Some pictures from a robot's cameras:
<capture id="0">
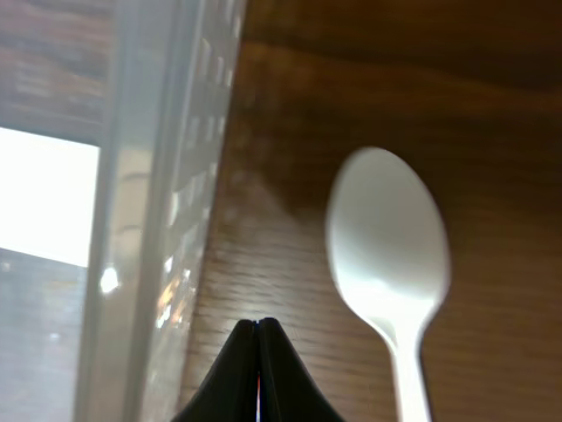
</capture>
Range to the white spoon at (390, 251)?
133 millimetres
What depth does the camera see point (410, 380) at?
144 millimetres
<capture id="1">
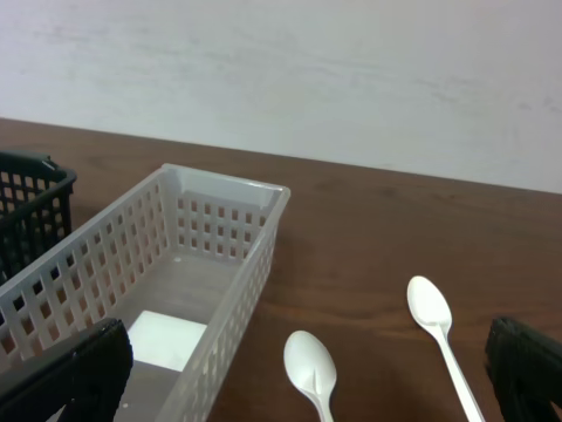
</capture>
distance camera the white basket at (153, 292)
338 millimetres
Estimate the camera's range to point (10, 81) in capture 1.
621 millimetres
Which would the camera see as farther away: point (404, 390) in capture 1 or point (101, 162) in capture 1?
point (101, 162) in capture 1
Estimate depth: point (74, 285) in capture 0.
140 millimetres
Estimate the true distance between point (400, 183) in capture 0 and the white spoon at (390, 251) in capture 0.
23 millimetres
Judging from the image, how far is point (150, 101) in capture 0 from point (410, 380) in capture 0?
136 millimetres
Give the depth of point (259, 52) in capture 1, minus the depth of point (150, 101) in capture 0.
421 millimetres
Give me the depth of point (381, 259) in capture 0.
133 millimetres
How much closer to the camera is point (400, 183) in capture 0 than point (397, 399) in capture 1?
141 millimetres
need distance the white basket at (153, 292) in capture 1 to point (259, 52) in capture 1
371 millimetres
